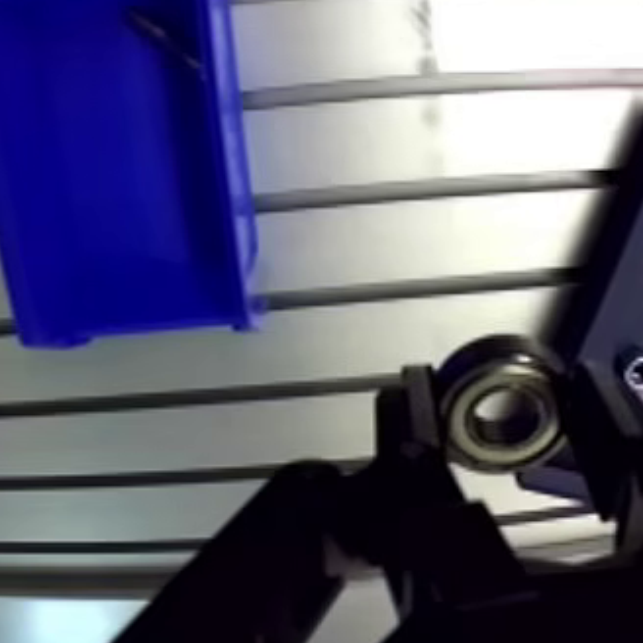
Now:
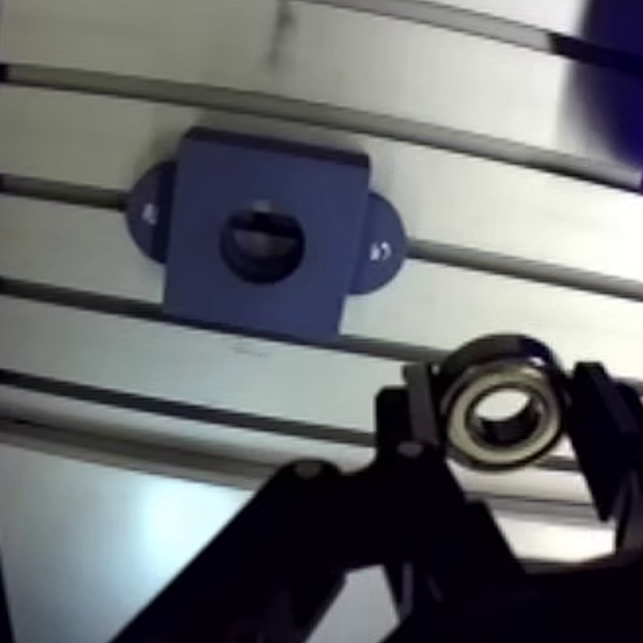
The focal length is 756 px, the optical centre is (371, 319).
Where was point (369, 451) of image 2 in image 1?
[25, 555]
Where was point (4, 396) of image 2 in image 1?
out of view
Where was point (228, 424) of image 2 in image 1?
out of view
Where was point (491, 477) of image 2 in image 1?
[121, 562]
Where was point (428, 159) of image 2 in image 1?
out of view
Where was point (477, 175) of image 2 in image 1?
out of view
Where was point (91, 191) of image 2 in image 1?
out of view
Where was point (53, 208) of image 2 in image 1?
out of view
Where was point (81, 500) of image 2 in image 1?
out of view
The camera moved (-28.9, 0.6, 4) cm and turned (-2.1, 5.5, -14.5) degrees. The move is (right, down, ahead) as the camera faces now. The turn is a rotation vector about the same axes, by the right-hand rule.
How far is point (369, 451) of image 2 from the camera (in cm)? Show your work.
In image 1: (25, 555)
Lens distortion: too large to triangulate
Depth by eye ≈ 36.8 cm
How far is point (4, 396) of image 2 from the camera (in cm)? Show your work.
In image 1: out of view, so can't triangulate
Depth by eye ≈ 34.9 cm
